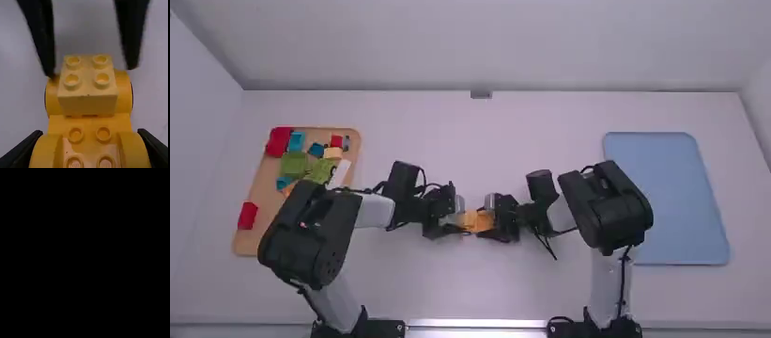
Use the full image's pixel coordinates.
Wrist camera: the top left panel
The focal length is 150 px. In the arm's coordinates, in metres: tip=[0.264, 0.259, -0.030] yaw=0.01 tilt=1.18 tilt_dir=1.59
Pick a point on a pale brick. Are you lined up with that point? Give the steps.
Pale brick: pixel (88, 101)
Going straight down, the gripper lands at: (91, 138)
Offset right in the image ≈ -0.001 m
Offset up in the image ≈ 0.010 m
Image right, in the arm's axes = (cos(yaw), sin(yaw)) = (cos(0.01), sin(0.01)) = (1.000, 0.010)
Image up, in the arm's axes = (-sin(yaw), cos(yaw)) = (-0.010, 1.000)
Move = offset right · image right + offset up · image up = -0.001 · (1.000, 0.010) + 0.010 · (-0.010, 1.000) = (-0.001, 0.010) m
Goal = tip + move = (0.264, 0.259) + (-0.001, 0.010) = (0.263, 0.269) m
Distance to move = √((-0.001)² + 0.010²) = 0.010 m
Lined up (within 0.02 m)? 0.010 < 0.02, so yes
